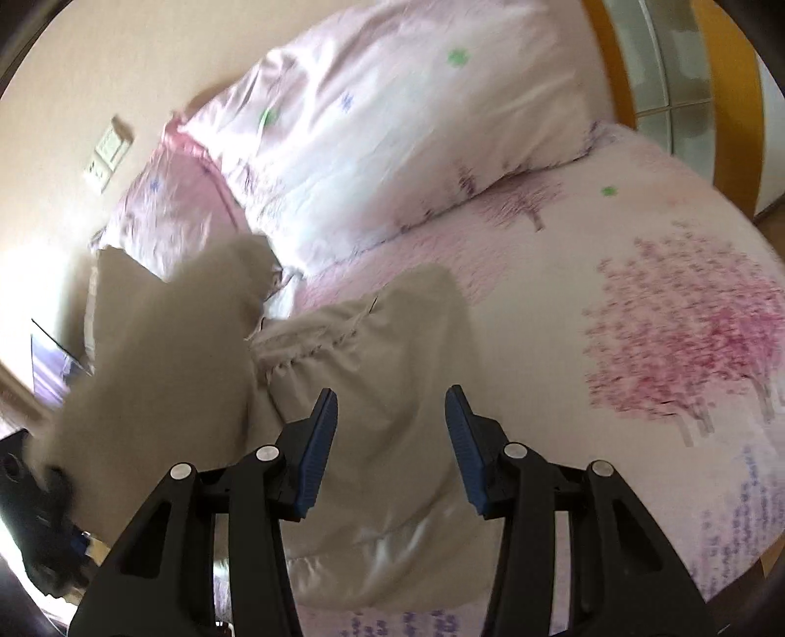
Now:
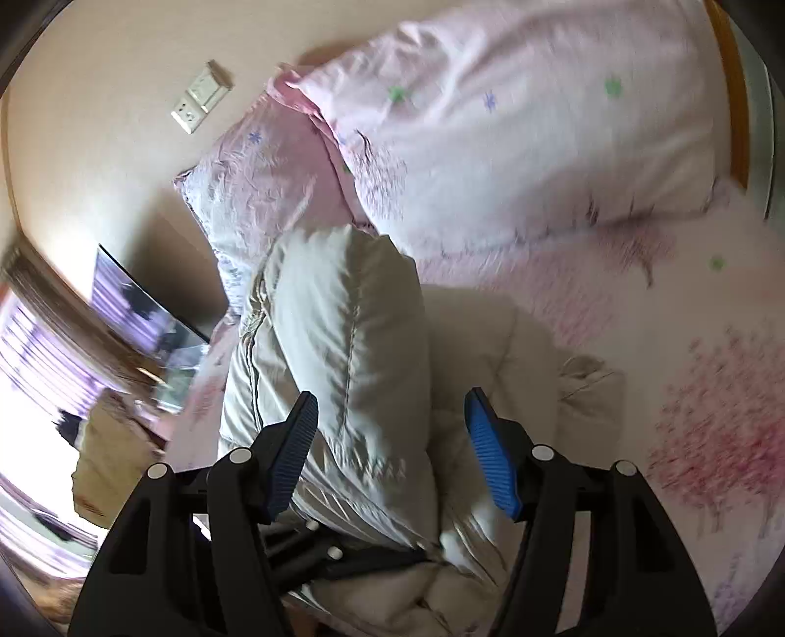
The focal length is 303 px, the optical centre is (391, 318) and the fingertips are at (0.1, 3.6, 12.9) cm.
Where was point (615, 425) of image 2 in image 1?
[535, 362]
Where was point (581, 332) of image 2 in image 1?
[476, 289]
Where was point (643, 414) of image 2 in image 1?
[565, 344]
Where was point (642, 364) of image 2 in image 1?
[547, 298]
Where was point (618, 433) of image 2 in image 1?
[541, 369]
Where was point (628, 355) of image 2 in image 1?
[530, 295]
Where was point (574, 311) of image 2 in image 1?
[466, 273]
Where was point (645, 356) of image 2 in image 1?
[548, 290]
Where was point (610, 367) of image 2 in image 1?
[513, 310]
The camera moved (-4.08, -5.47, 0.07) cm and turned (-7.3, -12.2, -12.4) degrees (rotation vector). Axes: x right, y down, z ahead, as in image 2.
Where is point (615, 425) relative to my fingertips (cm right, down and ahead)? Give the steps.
Same point in image 1: (535, 362)
Lens distortion: too large to triangulate
Estimated depth ~ 20.0 cm
Right of the camera ~ 19.9 cm
Down from the camera ~ 9.4 cm
Offset = (right, down, depth) - fingertips = (19.9, 9.4, 20.0) - (0.1, 3.6, 12.9) = (19.8, 5.8, 7.1) cm
Between the fingers? no
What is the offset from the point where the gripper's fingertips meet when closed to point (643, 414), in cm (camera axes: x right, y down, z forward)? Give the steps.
Same point in image 1: (565, 344)
Lens distortion: too large to triangulate
Estimated depth ~ 18.7 cm
Right of the camera ~ 22.3 cm
Down from the camera ~ 8.4 cm
Offset = (right, down, depth) - fingertips = (22.3, 8.4, 18.7) - (0.1, 3.6, 12.9) = (22.2, 4.8, 5.8) cm
Between the fingers? no
